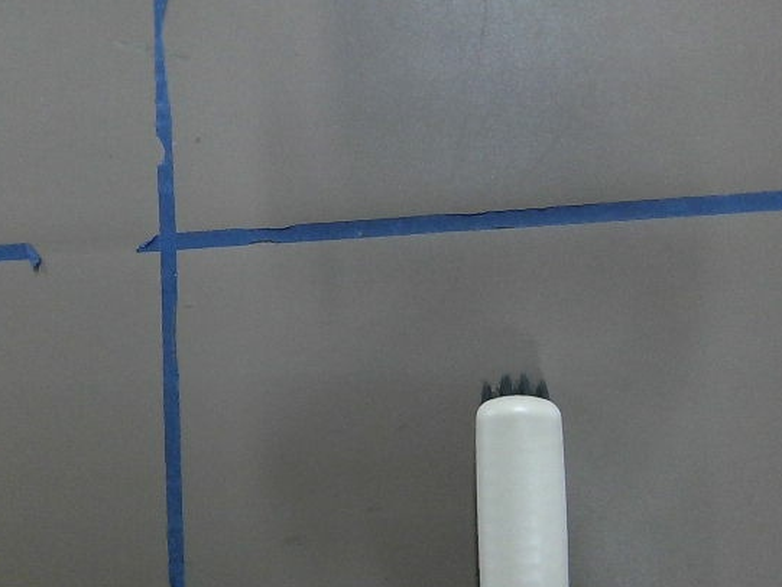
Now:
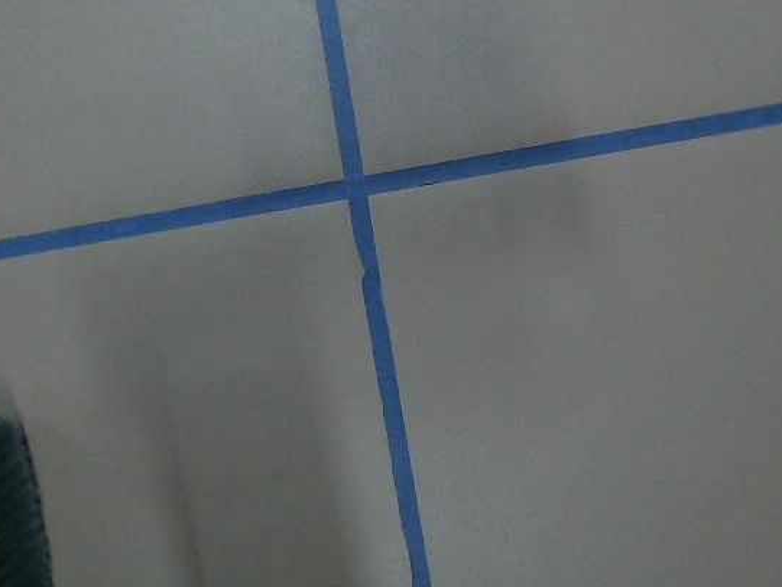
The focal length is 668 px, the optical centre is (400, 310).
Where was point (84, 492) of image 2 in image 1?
[598, 463]
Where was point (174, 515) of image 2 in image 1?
[690, 498]
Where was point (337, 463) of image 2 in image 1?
out of view
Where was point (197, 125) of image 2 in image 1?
[764, 114]
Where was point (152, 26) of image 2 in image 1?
[729, 17]
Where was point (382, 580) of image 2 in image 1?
out of view
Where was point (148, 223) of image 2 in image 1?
[701, 205]
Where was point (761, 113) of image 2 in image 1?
out of view
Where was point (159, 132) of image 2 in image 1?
[724, 118]
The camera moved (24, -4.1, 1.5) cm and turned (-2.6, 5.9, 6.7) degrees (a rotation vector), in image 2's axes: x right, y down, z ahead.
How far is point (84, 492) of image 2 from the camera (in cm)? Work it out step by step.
In image 1: (598, 463)
Lens distortion: small
With the camera's turn undone = (598, 463) rotated by (2.6, -5.9, -6.7) degrees = (538, 409)
Disparity in x = 538 - 84 = 454 px
Pixels from centre = 538 - 400 = 138 px
Depth = (focal length · move right - pixels from centre · move ahead) / disparity = (668 · 24 - 138 · 1.5) / 454 = (16032 - 207) / 454 = 15825 / 454 = 34.9 cm
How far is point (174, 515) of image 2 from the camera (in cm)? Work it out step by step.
In image 1: (690, 498)
Lens distortion: small
With the camera's turn undone = (690, 498) rotated by (2.6, -5.9, -6.7) degrees = (626, 430)
Disparity in x = 626 - 174 = 452 px
Pixels from centre = 626 - 400 = 226 px
Depth = (focal length · move right - pixels from centre · move ahead) / disparity = (668 · 24 - 226 · 1.5) / 452 = (16032 - 339) / 452 = 15693 / 452 = 34.7 cm
